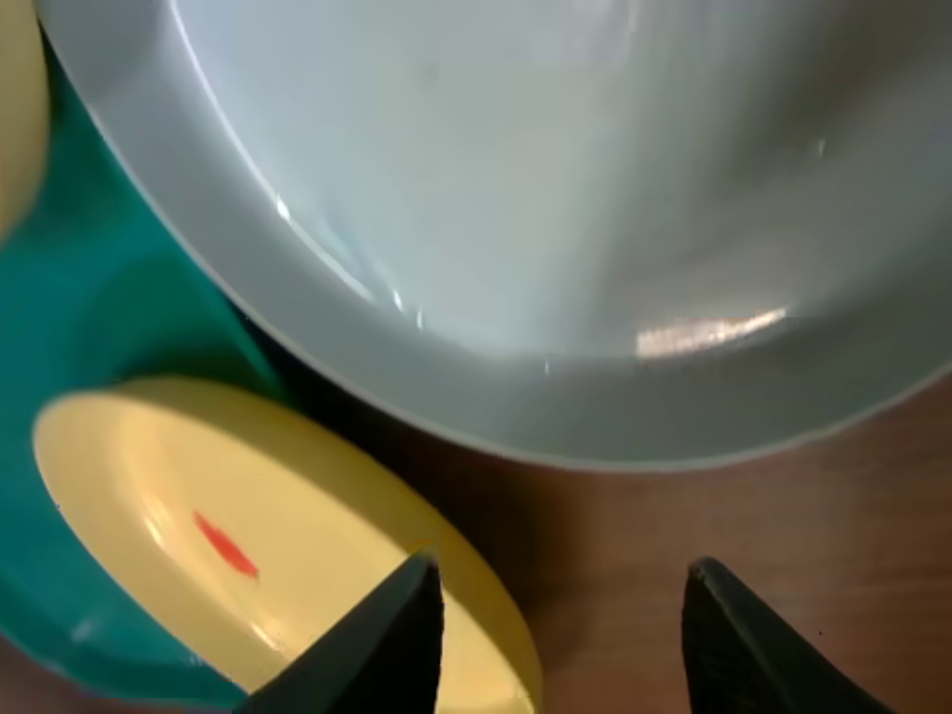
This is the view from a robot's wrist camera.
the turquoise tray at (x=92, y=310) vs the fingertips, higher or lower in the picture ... higher
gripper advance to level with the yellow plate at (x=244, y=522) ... 10.9 cm
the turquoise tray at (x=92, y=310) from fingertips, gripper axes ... left 14.2 cm, up 0.3 cm and forward 10.8 cm
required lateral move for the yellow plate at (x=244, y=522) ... left
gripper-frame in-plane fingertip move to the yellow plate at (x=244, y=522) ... left 11.2 cm and down 7.7 cm
